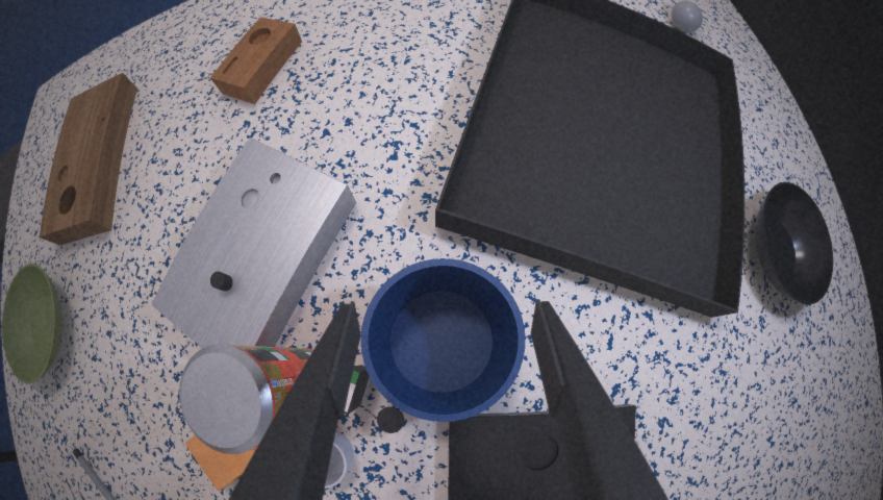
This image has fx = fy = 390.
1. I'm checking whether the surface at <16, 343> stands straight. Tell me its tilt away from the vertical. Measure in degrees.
~38 degrees
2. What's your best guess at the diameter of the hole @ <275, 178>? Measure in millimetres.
~9 millimetres
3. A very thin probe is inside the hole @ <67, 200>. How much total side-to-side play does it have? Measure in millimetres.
~33 millimetres
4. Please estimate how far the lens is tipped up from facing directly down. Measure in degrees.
~14 degrees
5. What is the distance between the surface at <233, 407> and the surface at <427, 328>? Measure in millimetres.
~162 millimetres
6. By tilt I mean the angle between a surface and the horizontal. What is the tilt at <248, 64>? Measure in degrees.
~0 degrees
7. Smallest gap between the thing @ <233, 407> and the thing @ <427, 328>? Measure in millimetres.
~35 millimetres
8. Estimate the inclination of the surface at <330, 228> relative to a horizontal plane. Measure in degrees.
~90 degrees
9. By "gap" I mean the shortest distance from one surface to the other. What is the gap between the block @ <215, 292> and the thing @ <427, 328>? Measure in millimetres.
~67 millimetres
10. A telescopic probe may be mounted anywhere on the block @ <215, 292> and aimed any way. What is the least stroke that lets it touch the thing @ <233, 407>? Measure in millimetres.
~10 millimetres
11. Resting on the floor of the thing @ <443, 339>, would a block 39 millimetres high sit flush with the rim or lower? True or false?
True
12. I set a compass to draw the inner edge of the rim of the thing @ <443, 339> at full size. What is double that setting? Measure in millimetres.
~87 millimetres
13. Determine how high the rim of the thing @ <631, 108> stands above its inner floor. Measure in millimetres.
~36 millimetres
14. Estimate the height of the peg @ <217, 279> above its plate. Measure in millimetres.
~13 millimetres
